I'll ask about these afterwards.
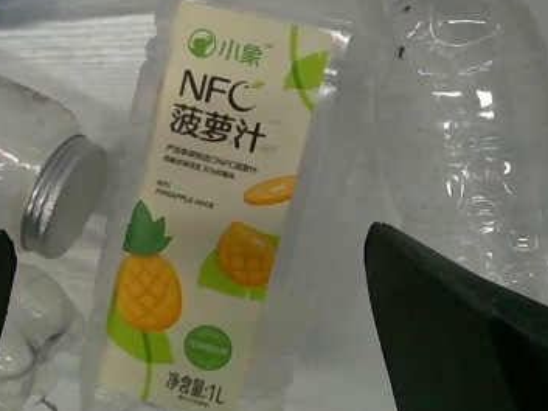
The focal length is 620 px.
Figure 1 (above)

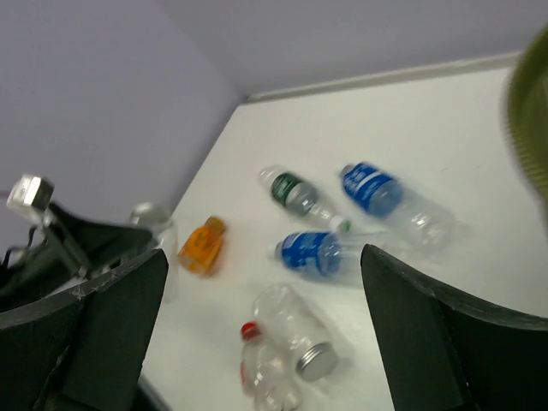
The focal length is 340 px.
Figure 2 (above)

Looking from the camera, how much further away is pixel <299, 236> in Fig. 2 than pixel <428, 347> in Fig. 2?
42.1 cm

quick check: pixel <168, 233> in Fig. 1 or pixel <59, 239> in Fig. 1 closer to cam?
pixel <168, 233> in Fig. 1

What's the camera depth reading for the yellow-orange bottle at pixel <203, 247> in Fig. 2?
65.2 cm

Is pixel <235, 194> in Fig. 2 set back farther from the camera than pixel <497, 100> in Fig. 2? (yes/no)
yes

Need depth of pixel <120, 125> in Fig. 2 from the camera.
81.0 cm

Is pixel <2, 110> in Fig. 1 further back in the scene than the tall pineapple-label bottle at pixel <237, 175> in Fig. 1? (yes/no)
yes

